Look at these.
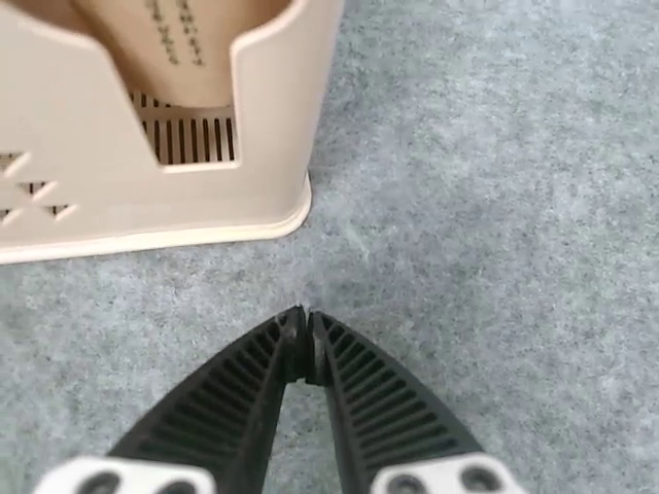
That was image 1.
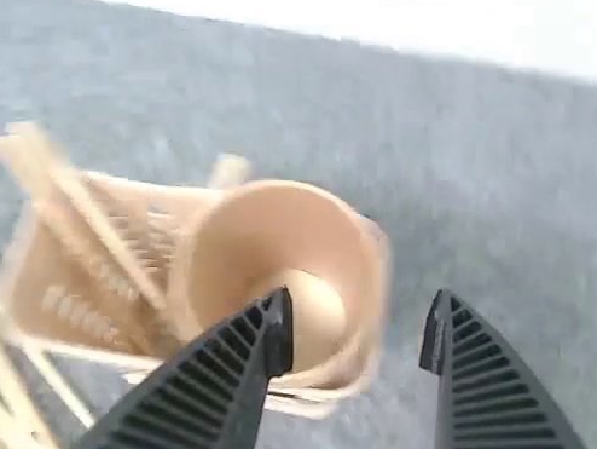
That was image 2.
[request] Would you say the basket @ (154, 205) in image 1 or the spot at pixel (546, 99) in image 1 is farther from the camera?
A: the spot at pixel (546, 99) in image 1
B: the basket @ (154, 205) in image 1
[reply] A
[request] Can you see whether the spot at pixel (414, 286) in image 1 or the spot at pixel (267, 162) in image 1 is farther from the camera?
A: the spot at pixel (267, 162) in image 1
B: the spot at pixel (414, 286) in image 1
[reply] B
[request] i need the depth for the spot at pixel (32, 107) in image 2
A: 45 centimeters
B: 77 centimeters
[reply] A
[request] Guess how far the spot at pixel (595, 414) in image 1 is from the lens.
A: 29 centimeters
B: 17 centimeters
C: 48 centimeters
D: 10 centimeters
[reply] B
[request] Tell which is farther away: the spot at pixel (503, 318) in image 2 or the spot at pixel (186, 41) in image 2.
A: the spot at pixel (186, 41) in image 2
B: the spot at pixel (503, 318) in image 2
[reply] A
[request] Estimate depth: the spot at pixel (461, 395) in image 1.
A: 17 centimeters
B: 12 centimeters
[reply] A
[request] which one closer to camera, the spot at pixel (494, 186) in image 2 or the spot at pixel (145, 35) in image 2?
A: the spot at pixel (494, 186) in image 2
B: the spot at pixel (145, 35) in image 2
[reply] A
